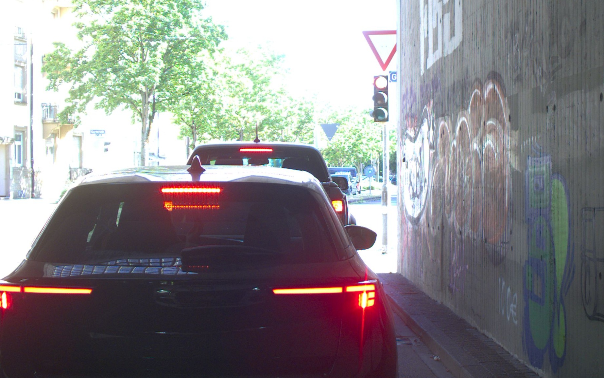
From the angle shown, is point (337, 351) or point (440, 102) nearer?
point (337, 351)

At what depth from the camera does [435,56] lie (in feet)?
43.2

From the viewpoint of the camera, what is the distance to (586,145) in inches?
265

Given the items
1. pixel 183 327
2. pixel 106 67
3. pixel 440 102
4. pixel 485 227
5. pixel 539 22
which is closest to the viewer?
pixel 183 327

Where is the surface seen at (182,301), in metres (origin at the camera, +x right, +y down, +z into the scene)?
(-0.45, 0.43, 4.26)

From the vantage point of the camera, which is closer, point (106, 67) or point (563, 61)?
point (563, 61)

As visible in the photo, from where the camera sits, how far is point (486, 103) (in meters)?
10.0

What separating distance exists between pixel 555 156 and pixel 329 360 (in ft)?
12.0

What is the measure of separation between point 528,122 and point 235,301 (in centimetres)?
461

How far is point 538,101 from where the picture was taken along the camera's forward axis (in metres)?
7.97

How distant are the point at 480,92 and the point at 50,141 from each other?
53.3 m

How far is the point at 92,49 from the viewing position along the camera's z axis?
197 ft

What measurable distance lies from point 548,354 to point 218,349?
13.2 feet

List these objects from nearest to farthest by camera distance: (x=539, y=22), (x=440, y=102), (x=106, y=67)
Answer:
(x=539, y=22)
(x=440, y=102)
(x=106, y=67)

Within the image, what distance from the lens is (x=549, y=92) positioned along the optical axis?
7.66 m

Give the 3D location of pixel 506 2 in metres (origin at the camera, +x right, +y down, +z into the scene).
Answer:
(1.66, -1.50, 9.09)

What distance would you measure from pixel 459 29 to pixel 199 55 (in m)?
45.6

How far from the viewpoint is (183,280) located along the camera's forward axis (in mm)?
4355

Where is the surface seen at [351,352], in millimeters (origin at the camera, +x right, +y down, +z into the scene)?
(196, 646, 4468)

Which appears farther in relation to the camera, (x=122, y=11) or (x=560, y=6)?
(x=122, y=11)

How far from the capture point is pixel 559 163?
7384mm

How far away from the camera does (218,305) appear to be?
4.25 metres

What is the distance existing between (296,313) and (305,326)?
2.6 inches
